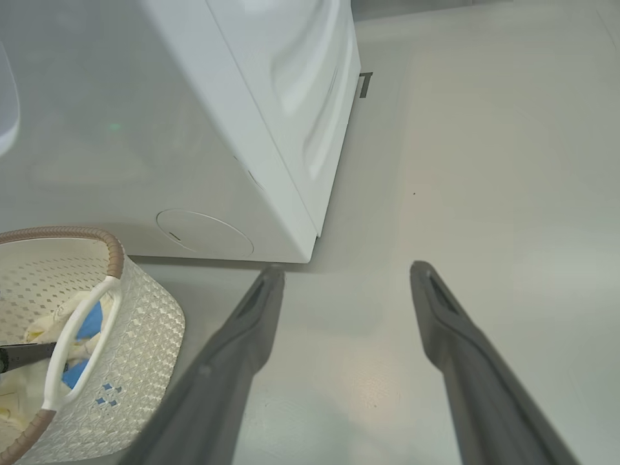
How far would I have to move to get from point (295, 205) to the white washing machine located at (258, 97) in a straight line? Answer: 11.5 cm
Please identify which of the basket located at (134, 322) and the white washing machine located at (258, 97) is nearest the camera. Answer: the white washing machine
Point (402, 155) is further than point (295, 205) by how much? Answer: 13.3 cm
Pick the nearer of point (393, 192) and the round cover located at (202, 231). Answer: the round cover located at (202, 231)
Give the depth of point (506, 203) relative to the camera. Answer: 38.1 cm
